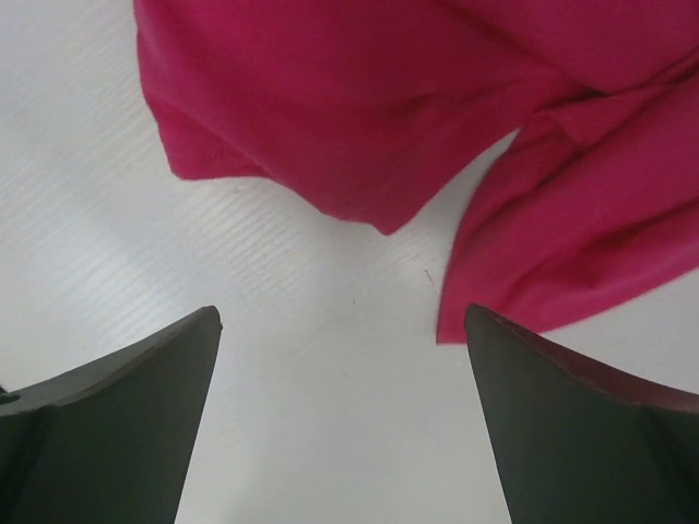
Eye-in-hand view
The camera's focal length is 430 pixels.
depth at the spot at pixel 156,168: 20.8 centimeters.
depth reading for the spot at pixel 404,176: 18.4 centimeters.
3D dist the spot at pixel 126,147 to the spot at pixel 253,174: 6.8 centimeters.
